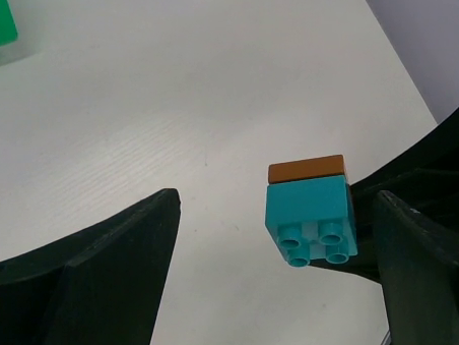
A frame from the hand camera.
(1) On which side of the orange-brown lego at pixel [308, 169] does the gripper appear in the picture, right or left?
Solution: left
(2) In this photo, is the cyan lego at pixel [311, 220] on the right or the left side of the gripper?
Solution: right
